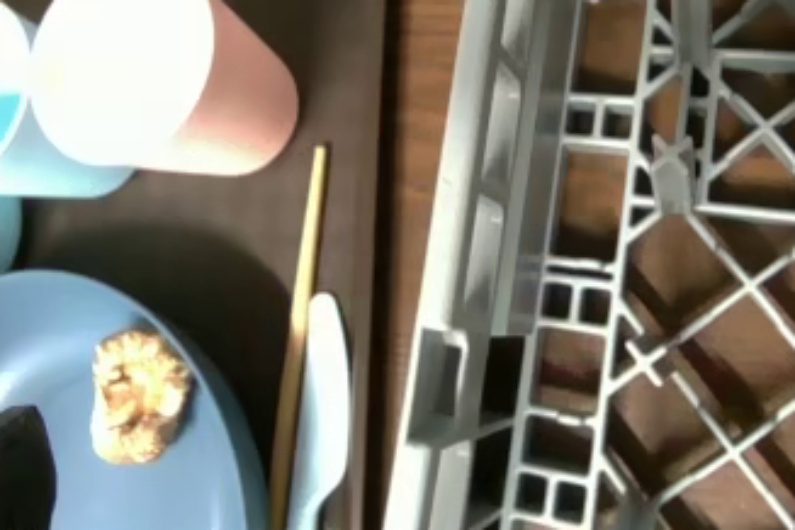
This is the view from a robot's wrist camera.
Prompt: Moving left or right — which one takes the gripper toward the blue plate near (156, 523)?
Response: left

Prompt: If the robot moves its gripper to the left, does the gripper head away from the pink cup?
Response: no

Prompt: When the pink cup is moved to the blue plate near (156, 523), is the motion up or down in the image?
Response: down

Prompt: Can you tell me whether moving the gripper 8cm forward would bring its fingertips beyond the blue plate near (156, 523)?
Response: no

